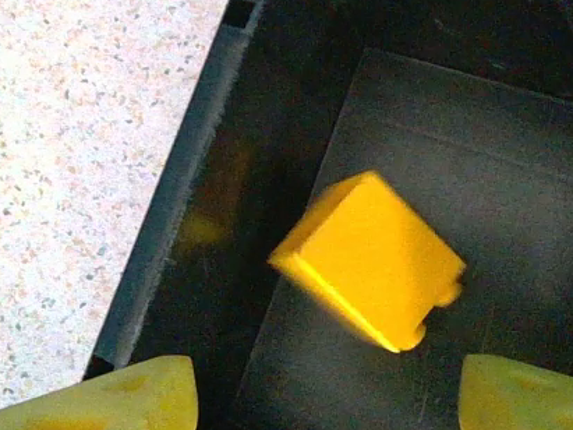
Tell me the distance from the viewpoint to the spot at pixel x=562, y=124. Reply in plain English.
Answer: The camera depth at the spot at pixel x=562, y=124 is 6.6 in.
Which is nearer in depth, the spot at pixel x=555, y=325 or the black bin located at x=205, y=119? Reply in plain English.
Answer: Checking the spot at pixel x=555, y=325 against the black bin located at x=205, y=119, the one with less depth is the black bin located at x=205, y=119.
what depth is the yellow brick located at x=370, y=258 at
Reply in plain English.
Answer: The yellow brick located at x=370, y=258 appears at a camera distance of 5.8 in.
checking depth order, the spot at pixel x=16, y=263 or the spot at pixel x=280, y=62 nearer the camera? Reply in plain English.
Answer: Of the spot at pixel x=16, y=263 and the spot at pixel x=280, y=62, the lower depth value goes to the spot at pixel x=280, y=62.
From this vantage point, how far off is the spot at pixel x=57, y=411? Reply in plain English.
Answer: In this image, the depth of the spot at pixel x=57, y=411 is roughly 2.9 in.
Which is at a greater distance from the camera, the spot at pixel x=276, y=240 or the spot at pixel x=140, y=59? Reply in plain English.
Answer: Of the spot at pixel x=276, y=240 and the spot at pixel x=140, y=59, the one farther from the camera is the spot at pixel x=140, y=59.
